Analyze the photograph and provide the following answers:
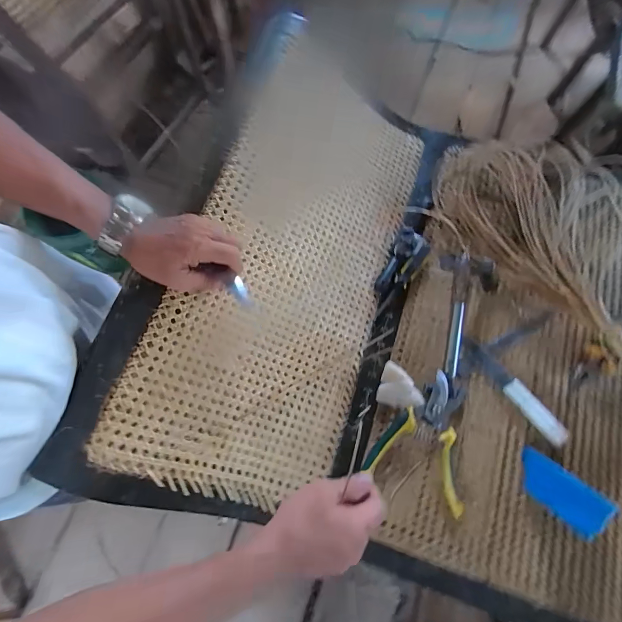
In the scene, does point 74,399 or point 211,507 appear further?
point 211,507

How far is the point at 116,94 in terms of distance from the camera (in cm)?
136.7

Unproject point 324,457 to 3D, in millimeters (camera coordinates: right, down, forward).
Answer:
(19, 210, 454)

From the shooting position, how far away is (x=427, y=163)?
635mm

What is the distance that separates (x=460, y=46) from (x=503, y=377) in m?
2.043

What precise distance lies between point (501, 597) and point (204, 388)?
1.521ft

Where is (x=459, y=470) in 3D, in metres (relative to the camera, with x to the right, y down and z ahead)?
(0.214, 0.230, 0.460)

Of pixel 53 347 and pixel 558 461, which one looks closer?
pixel 53 347

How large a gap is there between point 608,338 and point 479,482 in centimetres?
28.3

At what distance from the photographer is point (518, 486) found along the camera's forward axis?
0.448 m

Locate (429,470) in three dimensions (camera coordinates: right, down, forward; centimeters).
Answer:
(17.0, 22.9, 45.8)

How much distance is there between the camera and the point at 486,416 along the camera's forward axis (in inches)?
18.85

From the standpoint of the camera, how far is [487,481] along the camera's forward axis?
0.452 meters

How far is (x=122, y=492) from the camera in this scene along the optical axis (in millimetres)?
340

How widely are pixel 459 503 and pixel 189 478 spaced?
35.7 cm

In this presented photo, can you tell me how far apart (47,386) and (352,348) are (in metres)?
0.380

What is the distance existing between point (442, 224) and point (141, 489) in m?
0.594

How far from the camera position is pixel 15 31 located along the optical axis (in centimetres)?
73.6

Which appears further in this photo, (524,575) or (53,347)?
(524,575)

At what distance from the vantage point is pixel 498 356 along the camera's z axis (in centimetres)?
50.2

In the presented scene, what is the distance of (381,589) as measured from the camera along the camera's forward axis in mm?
961
